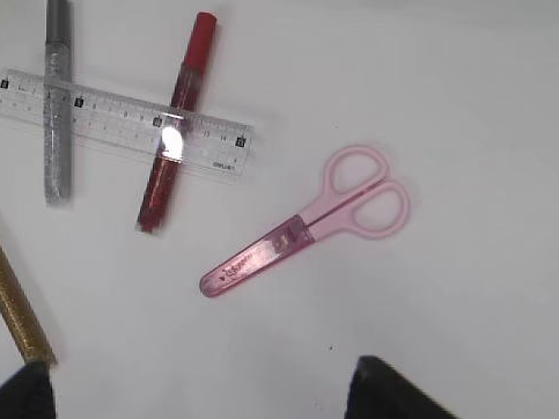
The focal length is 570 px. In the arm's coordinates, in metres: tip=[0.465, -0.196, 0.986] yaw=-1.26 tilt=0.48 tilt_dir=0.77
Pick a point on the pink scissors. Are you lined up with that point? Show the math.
Pink scissors: at (330, 214)
Going straight down, the gripper lands at: (271, 302)
Offset right in the image ≈ 0.032 m
Offset up in the image ≈ 0.048 m
Image right, in the arm's axes = (cos(yaw), sin(yaw)) = (cos(-1.26), sin(-1.26)) = (0.306, -0.952)
Image up, in the arm's axes = (-sin(yaw), cos(yaw)) = (0.952, 0.306)
Move = offset right × image right + offset up × image up = 0.032 × (0.306, -0.952) + 0.048 × (0.952, 0.306) = (0.055, -0.016) m
Goal = tip + move = (0.465, -0.196) + (0.055, -0.016) = (0.520, -0.212) m
Distance to move = √(0.055² + (-0.016)²) = 0.057 m
Lined up (within 0.02 m)? 0.057 ≥ 0.02, so no
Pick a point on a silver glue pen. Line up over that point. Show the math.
Silver glue pen: at (57, 98)
Going straight down, the gripper lands at: (271, 302)
Offset right in the image ≈ -0.126 m
Offset up in the image ≈ 0.119 m
Image right, in the arm's axes = (cos(yaw), sin(yaw)) = (cos(-1.26), sin(-1.26)) = (0.306, -0.952)
Image up, in the arm's axes = (-sin(yaw), cos(yaw)) = (0.952, 0.306)
Move = offset right × image right + offset up × image up = -0.126 × (0.306, -0.952) + 0.119 × (0.952, 0.306) = (0.075, 0.156) m
Goal = tip + move = (0.465, -0.196) + (0.075, 0.156) = (0.540, -0.040) m
Distance to move = √(0.075² + 0.156²) = 0.173 m
Lined up before moving (within 0.02 m)? 0.173 ≥ 0.02, so no
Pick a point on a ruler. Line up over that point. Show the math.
Ruler: at (214, 145)
Going straight down, the gripper lands at: (271, 302)
Offset right in the image ≈ -0.031 m
Offset up in the image ≈ 0.088 m
Image right, in the arm's axes = (cos(yaw), sin(yaw)) = (cos(-1.26), sin(-1.26)) = (0.306, -0.952)
Image up, in the arm's axes = (-sin(yaw), cos(yaw)) = (0.952, 0.306)
Move = offset right × image right + offset up × image up = -0.031 × (0.306, -0.952) + 0.088 × (0.952, 0.306) = (0.074, 0.056) m
Goal = tip + move = (0.465, -0.196) + (0.074, 0.056) = (0.539, -0.140) m
Distance to move = √(0.074² + 0.056²) = 0.093 m
Lined up before moving (within 0.02 m)? 0.093 ≥ 0.02, so no
